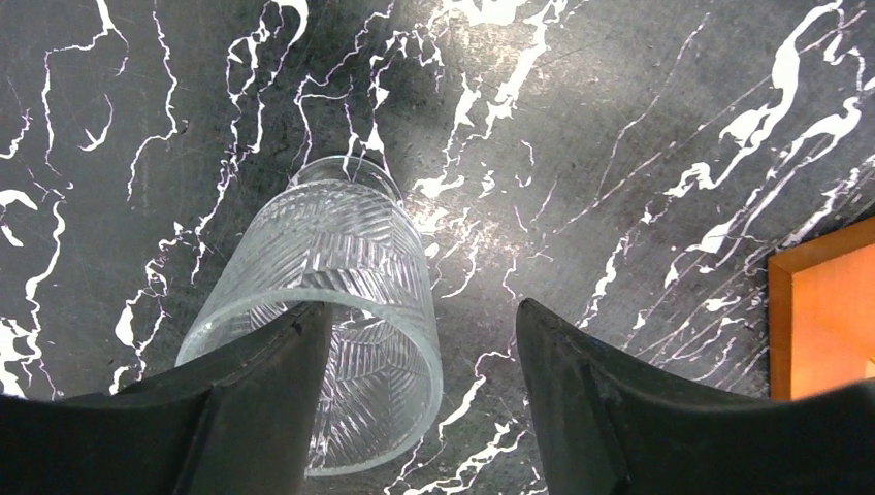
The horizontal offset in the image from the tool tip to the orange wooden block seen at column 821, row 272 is 8.3 in to the right.
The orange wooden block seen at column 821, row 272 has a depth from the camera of 9.2 in.
